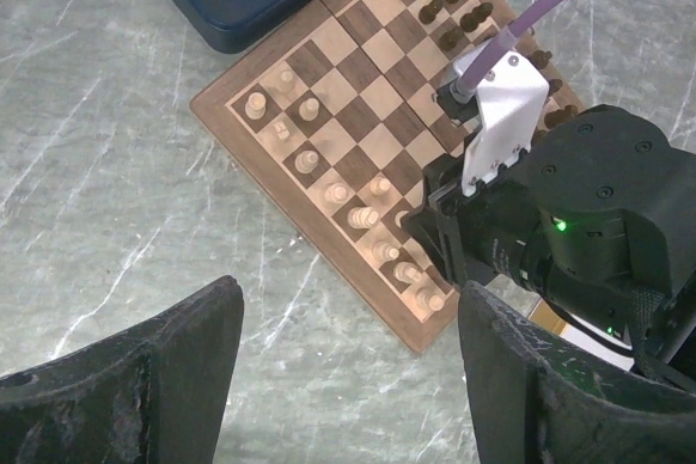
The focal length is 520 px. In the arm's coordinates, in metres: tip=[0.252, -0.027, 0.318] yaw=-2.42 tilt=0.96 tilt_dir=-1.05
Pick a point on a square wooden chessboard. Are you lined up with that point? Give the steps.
Square wooden chessboard: pixel (324, 95)
Spot straight below the gripper: (265, 258)
Gap right in the picture ≈ 0.044 m
Gap up in the picture ≈ 0.140 m
Picture right, in the arm's axes = (cos(yaw), sin(yaw)) = (cos(-2.42), sin(-2.42)) = (-0.751, -0.661)
Picture up, in the arm's axes = (-sin(yaw), cos(yaw)) = (0.661, -0.751)
Move = gap right * picture right + gap up * picture up = 0.044 * (-0.751, -0.661) + 0.140 * (0.661, -0.751) = (0.059, -0.134) m
New position = tip + move = (0.252, -0.027) + (0.059, -0.134) = (0.311, -0.161) m
Distance to move = sqrt(0.059^2 + (-0.134)^2) = 0.146 m
Lined up (within 0.02 m)? 0.146 >= 0.02, so no
